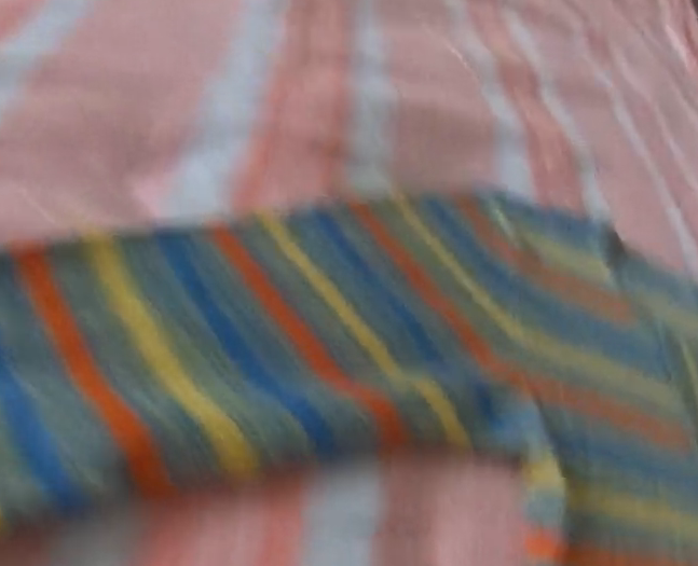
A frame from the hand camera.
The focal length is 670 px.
Prompt: Locate the sweater sleeve with one point.
Response: (147, 375)

